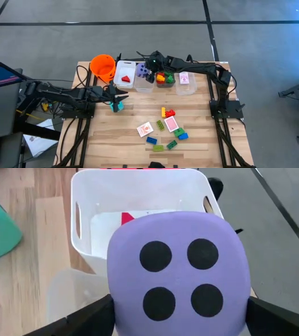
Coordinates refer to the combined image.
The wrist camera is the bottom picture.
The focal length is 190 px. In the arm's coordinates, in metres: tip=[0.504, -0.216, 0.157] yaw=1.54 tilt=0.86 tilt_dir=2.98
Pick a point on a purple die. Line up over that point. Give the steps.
Purple die: pixel (177, 282)
Going straight down, the gripper lands at: (181, 302)
Error right in the image ~ -0.006 m
Error up in the image ~ 0.006 m
Image right, in the arm's axes = (cos(yaw), sin(yaw)) = (cos(1.54), sin(1.54)) = (0.031, 1.000)
Image up, in the arm's axes = (-sin(yaw), cos(yaw)) = (-1.000, 0.031)
Move = error right * image right + error up * image up = -0.006 * (0.031, 1.000) + 0.006 * (-1.000, 0.031) = (-0.006, -0.006) m
Target = tip + move = (0.504, -0.216) + (-0.006, -0.006) = (0.498, -0.222) m
Length of the move = sqrt((-0.006)**2 + (-0.006)**2) = 0.008 m
Lined up before the move (within 0.02 m)? 0.008 < 0.02, so yes
